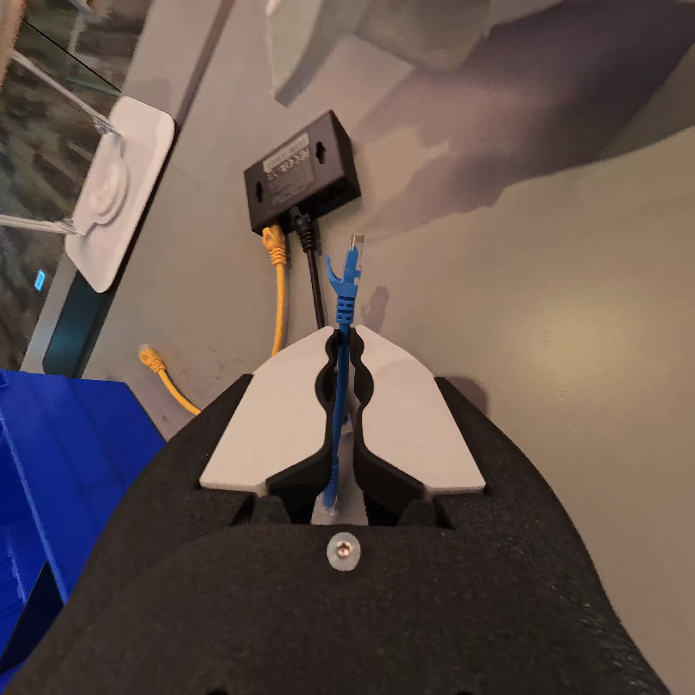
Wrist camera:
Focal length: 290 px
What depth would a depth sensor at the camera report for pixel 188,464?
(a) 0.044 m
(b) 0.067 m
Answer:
(b) 0.067 m
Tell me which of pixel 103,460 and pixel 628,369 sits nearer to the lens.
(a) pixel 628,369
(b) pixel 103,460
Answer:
(a) pixel 628,369
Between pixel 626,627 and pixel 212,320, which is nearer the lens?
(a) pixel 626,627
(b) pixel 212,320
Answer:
(a) pixel 626,627
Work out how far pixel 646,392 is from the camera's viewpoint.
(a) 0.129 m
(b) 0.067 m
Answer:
(a) 0.129 m
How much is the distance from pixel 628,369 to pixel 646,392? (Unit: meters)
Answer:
0.012 m
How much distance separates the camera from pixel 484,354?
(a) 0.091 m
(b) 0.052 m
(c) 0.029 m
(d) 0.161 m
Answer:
(d) 0.161 m
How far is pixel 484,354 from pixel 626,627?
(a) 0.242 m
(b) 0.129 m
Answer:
(b) 0.129 m
